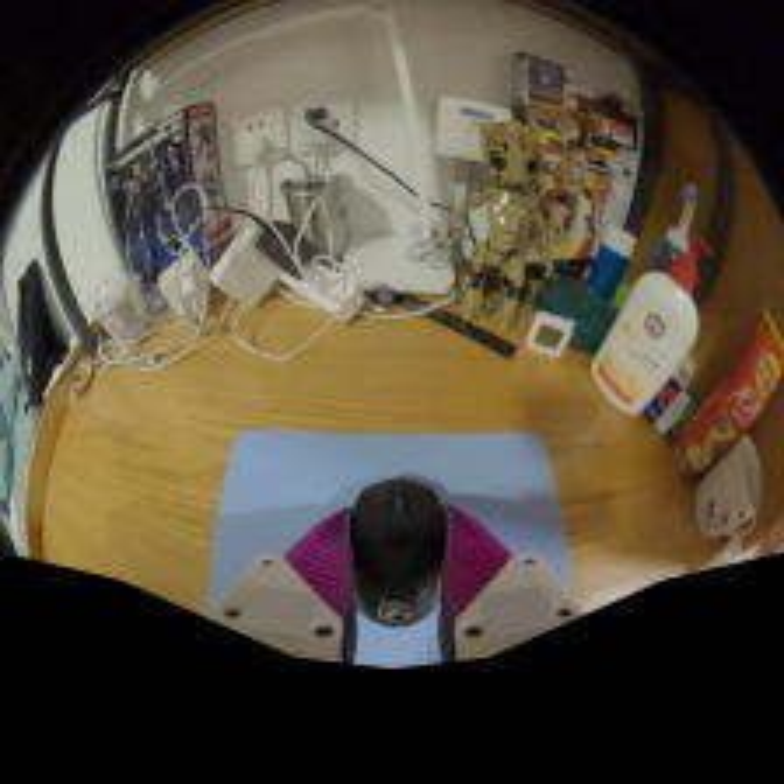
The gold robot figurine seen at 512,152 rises 205 mm from the table.
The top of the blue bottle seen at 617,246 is 133 mm above the table.
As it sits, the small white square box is 43 mm tall.
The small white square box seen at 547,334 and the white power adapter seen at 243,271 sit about 349 mm from each other.
